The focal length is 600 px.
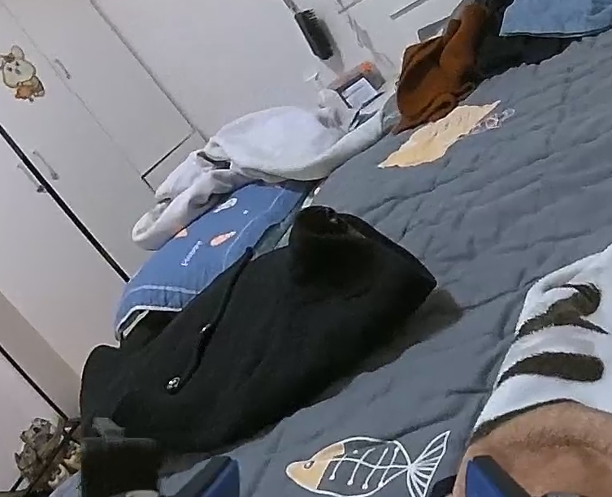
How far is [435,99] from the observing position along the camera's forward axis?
41.17 inches

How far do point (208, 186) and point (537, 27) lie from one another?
2.314 ft

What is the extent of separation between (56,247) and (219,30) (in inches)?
39.45

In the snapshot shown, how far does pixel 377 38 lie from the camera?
6.264 ft

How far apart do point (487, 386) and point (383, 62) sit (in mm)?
1748

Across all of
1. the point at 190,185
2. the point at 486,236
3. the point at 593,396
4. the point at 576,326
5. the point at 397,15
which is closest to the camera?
the point at 593,396

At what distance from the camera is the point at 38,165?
2.006 meters

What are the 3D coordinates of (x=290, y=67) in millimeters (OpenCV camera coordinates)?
(-64, -669, 2170)

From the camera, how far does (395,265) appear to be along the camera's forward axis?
469 mm

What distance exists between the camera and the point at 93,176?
84.86 inches

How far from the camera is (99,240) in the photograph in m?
2.108

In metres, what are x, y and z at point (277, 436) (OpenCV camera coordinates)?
(-0.025, 0.153, 0.480)

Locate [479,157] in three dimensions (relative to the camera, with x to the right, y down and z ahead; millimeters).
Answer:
(207, -113, 708)

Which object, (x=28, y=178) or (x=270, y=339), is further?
(x=28, y=178)

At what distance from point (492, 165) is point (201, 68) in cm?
192.4

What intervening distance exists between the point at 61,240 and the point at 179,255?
1068 millimetres

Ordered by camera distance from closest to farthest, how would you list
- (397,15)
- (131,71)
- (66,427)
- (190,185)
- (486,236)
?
(486,236) < (190,185) < (397,15) < (66,427) < (131,71)

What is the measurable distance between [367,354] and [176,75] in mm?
2196

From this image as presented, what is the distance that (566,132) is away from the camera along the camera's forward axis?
2.019ft

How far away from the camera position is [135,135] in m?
2.352

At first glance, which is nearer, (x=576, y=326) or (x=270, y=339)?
(x=576, y=326)

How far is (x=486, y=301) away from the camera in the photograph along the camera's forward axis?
45.6cm

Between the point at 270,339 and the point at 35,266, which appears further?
the point at 35,266
